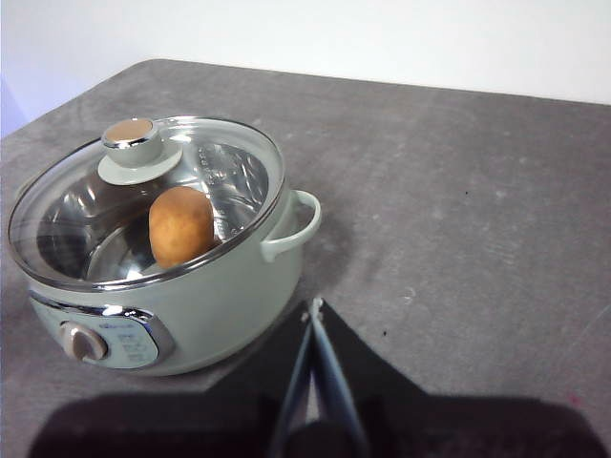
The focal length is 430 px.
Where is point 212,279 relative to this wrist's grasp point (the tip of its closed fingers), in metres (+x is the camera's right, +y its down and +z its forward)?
(-0.075, 0.013, 0.189)

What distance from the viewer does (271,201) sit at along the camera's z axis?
0.351 metres

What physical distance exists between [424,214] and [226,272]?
288 mm

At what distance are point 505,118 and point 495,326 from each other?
0.394 m

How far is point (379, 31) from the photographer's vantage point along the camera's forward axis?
0.761m

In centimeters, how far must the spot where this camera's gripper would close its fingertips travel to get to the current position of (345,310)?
30.7

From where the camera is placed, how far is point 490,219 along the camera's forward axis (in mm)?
506

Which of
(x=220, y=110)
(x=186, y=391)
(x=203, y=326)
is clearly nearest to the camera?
(x=203, y=326)

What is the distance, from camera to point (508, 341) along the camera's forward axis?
0.389 meters

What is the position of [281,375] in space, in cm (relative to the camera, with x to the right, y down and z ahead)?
(-0.6, 2.9, 8.5)

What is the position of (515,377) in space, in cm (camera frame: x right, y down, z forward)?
(16.9, 12.6, 36.3)

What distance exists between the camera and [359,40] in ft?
2.586

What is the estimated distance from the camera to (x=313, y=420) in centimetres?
34.6

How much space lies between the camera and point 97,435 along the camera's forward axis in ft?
0.171

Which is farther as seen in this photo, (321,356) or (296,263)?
(296,263)

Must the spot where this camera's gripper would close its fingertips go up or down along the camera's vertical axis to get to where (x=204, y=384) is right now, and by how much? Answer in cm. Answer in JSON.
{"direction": "down", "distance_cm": 11.5}

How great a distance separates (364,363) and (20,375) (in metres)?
0.450

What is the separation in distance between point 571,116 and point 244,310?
23.03 inches

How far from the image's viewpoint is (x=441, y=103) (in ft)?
2.386

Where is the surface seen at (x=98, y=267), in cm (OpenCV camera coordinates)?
(-22.2, 4.2, 44.7)

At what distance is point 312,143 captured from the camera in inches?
26.51

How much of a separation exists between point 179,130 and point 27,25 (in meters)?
1.048

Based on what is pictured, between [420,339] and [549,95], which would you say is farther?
[549,95]

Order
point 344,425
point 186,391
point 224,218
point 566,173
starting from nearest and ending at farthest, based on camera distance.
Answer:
1. point 344,425
2. point 186,391
3. point 224,218
4. point 566,173

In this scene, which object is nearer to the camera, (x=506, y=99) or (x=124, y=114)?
(x=506, y=99)

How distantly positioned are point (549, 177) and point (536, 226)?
0.100 metres

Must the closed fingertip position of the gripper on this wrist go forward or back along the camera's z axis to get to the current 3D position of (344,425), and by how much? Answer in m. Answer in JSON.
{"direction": "back", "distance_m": 0.050}
